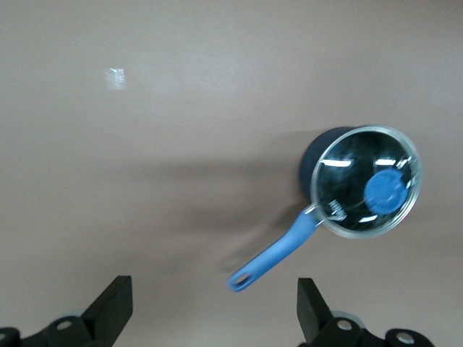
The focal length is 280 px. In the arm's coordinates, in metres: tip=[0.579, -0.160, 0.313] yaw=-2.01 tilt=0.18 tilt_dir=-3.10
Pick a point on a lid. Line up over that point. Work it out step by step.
Lid: at (367, 175)
Where the gripper would land: (211, 167)
Error right in the image ≈ 0.222 m
Error up in the image ≈ 0.000 m
Image right, in the arm's axes = (cos(yaw), sin(yaw)) = (cos(-2.01), sin(-2.01)) = (-0.425, -0.905)
Image up, in the arm's axes = (-sin(yaw), cos(yaw)) = (0.905, -0.425)
Move = error right * image right + error up * image up = 0.222 * (-0.425, -0.905) + 0.000 * (0.905, -0.425) = (-0.094, -0.201) m
Goal = tip + move = (0.579, -0.160) + (-0.094, -0.201) = (0.485, -0.361) m
Distance to move = sqrt((-0.094)^2 + (-0.201)^2) = 0.222 m
Already lined up (within 0.02 m)? 0.222 >= 0.02, so no
